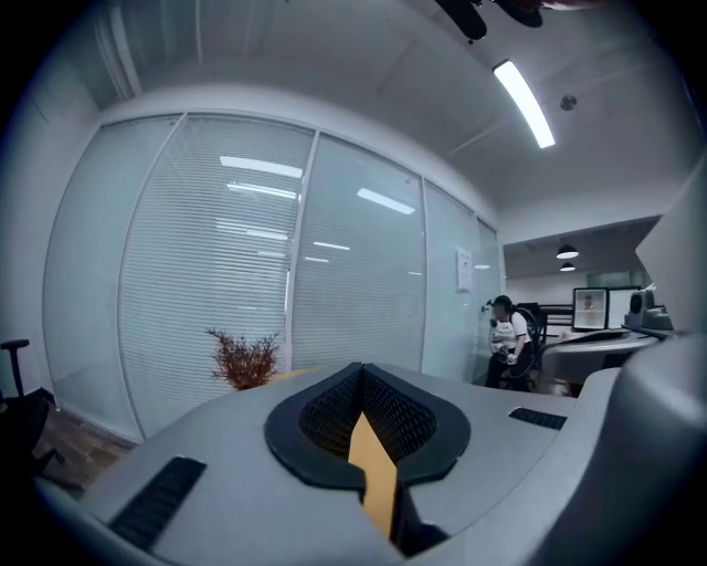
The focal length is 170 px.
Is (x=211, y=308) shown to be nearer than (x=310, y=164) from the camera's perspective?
Yes

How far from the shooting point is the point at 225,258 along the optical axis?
2.381 feet

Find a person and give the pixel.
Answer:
[510, 336]

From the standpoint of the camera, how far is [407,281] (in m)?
1.253

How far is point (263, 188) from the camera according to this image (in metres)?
0.822

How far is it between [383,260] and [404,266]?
20.2 cm

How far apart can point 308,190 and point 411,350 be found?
138.0cm

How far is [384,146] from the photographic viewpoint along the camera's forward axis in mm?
1250

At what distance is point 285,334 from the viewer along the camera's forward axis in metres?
0.839

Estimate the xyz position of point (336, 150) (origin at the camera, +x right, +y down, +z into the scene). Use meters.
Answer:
(-0.157, -0.973, 1.048)

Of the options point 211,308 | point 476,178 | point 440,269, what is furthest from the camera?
point 476,178

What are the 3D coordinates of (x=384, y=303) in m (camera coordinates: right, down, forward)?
(0.193, 0.154, 1.149)

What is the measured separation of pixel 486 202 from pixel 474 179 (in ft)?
1.382

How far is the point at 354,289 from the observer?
1.049 m

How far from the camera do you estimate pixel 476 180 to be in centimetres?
201.3

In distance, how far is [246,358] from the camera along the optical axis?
37.5cm

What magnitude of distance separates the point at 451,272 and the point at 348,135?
1.550 m

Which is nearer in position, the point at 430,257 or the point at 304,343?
the point at 304,343
